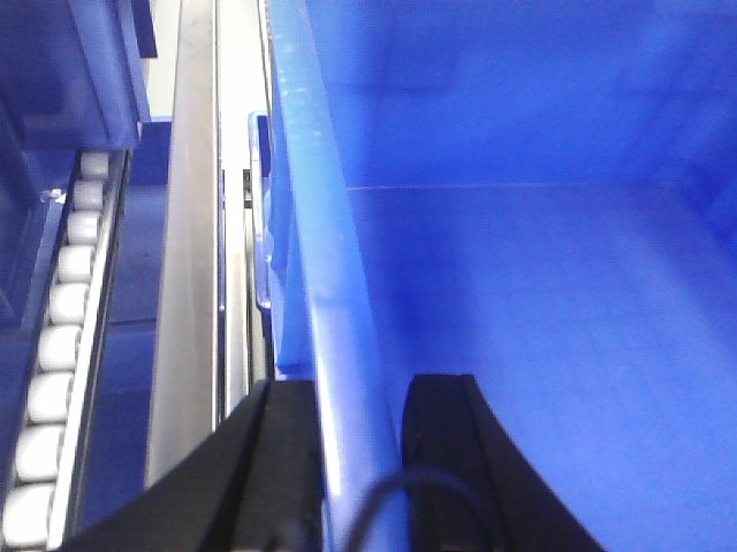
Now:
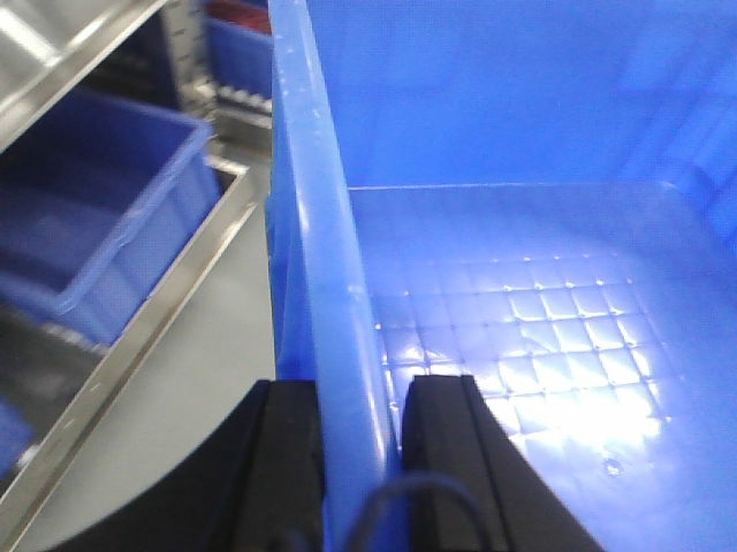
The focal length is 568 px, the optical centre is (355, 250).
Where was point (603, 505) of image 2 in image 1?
[629, 460]
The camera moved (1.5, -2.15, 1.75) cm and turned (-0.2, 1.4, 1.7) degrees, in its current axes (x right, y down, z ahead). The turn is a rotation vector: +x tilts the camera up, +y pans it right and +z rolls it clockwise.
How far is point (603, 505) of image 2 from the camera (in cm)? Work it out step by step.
Match in image 1: (629, 460)
Lens distortion: small
With the camera's turn undone = (629, 460) rotated by (0.2, -1.4, -1.7) degrees = (618, 447)
Parallax in y = 447 - 505 = -58 px
Pixels from centre = 447 - 250 = 197 px
Depth = (focal length × move down - pixels from centre × move ahead) / parallax = (568 × (-2.15) - 197 × 1.75) / (-58) = (-1221.2 - 344.75) / (-58) = -1565.95 / (-58) = 27.0 cm
